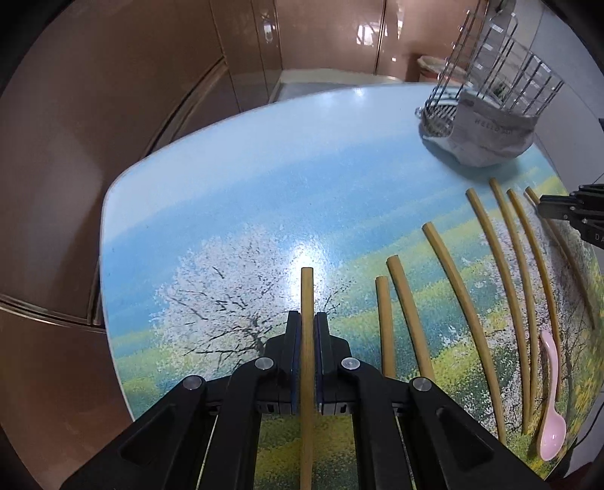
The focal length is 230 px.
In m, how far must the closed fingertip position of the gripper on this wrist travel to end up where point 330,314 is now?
0.021

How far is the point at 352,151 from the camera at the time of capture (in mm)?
186

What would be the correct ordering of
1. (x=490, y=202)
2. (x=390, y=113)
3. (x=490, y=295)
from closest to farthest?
(x=490, y=295)
(x=490, y=202)
(x=390, y=113)

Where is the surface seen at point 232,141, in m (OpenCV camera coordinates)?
(-0.070, -0.110, 0.194)

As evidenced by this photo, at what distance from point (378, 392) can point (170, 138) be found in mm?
383

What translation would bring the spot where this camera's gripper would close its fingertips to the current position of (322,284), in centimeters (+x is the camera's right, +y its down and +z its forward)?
(1.1, -1.7, 2.0)

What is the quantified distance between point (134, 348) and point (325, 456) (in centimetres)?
16.0

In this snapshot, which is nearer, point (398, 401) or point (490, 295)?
point (398, 401)

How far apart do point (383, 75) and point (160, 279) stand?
119.7cm

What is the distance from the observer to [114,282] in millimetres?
151

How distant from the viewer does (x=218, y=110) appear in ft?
1.306

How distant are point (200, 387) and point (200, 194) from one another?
15.6cm

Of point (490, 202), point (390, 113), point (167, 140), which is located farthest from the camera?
point (167, 140)

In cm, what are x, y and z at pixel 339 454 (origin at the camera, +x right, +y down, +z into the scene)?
(2.2, 13.2, 11.3)

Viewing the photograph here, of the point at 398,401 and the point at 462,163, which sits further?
the point at 462,163

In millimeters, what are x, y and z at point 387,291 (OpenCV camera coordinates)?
(53, 23, 146)

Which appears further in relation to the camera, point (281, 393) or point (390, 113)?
point (390, 113)

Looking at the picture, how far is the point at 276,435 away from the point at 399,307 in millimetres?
120

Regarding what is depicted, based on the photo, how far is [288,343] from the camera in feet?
0.303

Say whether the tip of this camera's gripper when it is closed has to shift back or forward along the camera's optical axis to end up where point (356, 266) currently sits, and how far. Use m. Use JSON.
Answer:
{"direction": "forward", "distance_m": 0.023}

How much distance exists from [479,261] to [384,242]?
0.293 ft

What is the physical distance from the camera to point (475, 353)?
13.0 centimetres

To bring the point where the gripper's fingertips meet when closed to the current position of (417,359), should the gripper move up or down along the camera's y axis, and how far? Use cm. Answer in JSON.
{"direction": "down", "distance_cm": 3.3}

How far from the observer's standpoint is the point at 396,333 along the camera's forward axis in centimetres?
14.0

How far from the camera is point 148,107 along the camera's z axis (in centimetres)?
21.2

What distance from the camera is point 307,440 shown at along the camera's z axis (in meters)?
0.105

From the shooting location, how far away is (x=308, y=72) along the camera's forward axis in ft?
2.819
